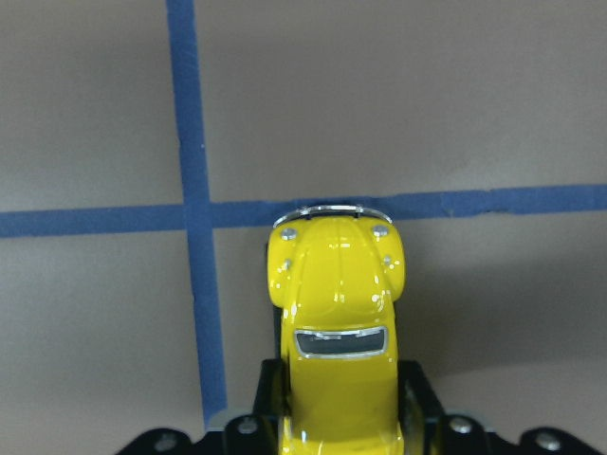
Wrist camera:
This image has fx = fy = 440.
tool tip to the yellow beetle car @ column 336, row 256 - 5.2 cm
